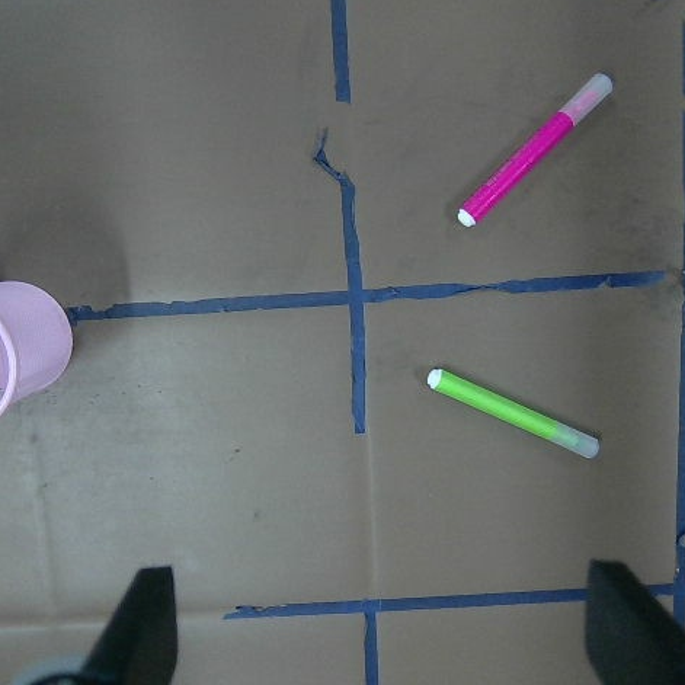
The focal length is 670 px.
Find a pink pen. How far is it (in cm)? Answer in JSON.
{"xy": [535, 149], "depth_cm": 45.4}
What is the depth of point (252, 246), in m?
0.473
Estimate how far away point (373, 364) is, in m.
0.486
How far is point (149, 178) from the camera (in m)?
0.466
